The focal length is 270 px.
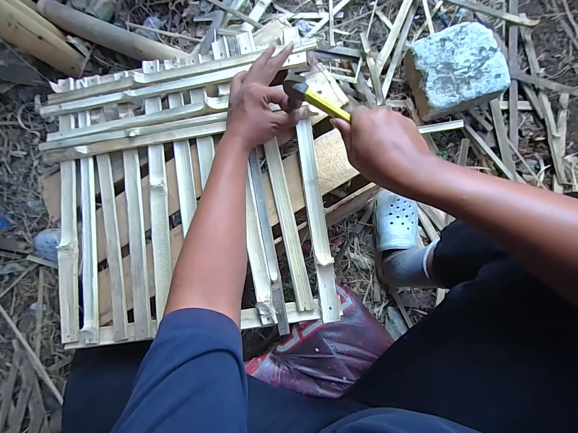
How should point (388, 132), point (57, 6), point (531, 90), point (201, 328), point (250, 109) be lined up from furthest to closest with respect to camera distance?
point (57, 6)
point (531, 90)
point (250, 109)
point (388, 132)
point (201, 328)

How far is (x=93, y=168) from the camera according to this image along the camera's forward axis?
0.515m

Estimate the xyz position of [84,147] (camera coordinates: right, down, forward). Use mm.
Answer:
(-379, -127, 501)

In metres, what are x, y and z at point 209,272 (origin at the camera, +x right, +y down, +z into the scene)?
(-0.098, 0.070, 0.334)

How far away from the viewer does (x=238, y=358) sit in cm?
29.3

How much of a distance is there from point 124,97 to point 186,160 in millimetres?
171

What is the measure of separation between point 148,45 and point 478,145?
101.6 centimetres

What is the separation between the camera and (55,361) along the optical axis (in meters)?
0.857

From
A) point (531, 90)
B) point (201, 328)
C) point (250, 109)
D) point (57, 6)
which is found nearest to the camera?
point (201, 328)

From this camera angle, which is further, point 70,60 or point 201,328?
point 70,60

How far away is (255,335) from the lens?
0.794 meters

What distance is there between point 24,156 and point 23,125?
0.339 ft

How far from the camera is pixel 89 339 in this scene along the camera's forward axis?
0.467m

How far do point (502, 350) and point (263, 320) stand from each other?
323mm

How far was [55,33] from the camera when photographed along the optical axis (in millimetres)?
848

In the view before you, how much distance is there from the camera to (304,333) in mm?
541

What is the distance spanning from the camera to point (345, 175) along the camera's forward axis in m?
0.454

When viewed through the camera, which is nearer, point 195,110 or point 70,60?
point 195,110

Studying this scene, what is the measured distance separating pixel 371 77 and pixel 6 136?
4.091 ft

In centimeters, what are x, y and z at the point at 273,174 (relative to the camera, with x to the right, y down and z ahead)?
(-2.6, -7.2, 46.4)

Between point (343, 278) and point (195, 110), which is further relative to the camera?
point (343, 278)

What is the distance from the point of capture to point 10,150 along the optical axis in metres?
0.957

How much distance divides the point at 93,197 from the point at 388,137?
52.5 centimetres
